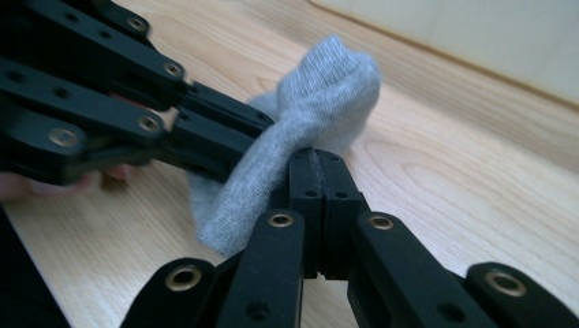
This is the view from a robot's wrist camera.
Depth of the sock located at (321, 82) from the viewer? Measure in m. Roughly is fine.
I'd say 0.09 meters.
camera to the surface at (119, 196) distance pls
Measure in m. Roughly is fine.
It's 0.14 meters away.
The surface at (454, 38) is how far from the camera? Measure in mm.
Roughly 165 millimeters from the viewpoint.
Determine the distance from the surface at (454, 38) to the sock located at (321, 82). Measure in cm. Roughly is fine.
Just about 12 centimeters.
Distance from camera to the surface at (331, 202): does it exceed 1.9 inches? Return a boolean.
true
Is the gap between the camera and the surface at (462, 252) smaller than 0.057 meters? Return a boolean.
false
